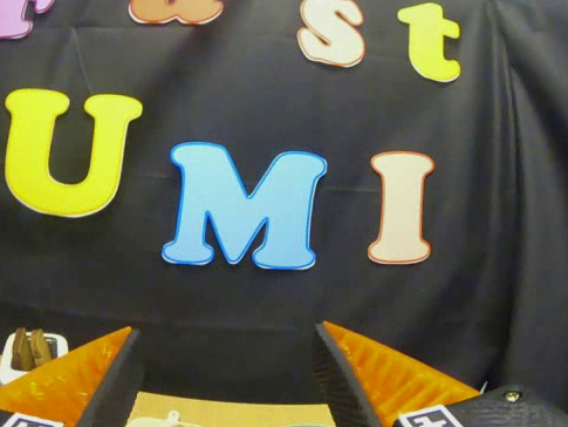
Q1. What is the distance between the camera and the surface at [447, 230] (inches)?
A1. I'd say 36.8 inches.

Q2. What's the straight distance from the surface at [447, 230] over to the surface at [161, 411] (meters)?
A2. Around 0.841 meters.

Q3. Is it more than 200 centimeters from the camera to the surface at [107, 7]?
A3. No.

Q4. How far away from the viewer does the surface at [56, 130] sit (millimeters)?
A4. About 711 millimeters from the camera.

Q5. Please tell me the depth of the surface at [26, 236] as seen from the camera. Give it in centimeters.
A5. Around 70.7 centimeters.

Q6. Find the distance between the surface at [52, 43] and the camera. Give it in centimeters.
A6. Maybe 68.9 centimeters.

